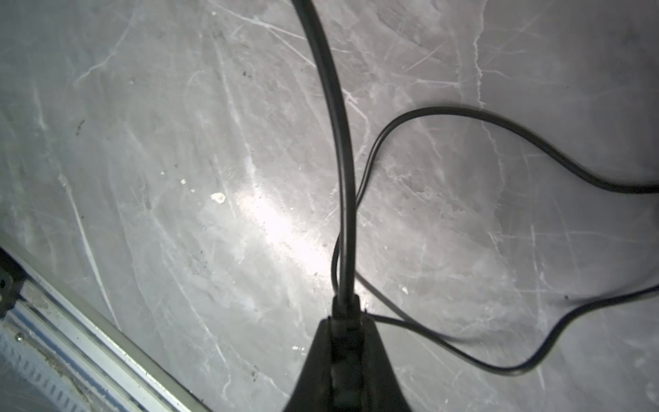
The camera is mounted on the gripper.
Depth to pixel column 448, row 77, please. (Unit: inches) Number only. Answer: 6.3
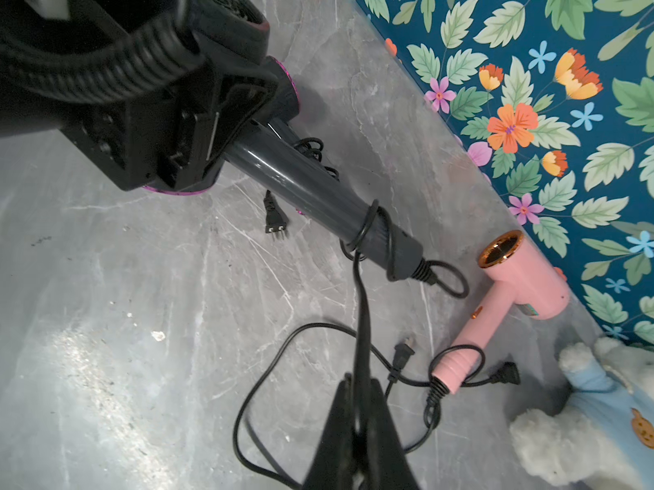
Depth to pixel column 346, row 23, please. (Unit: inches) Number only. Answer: 19.4
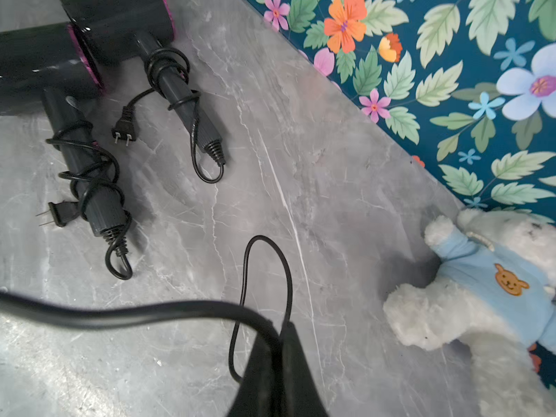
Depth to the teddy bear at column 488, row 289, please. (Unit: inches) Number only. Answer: 12.6
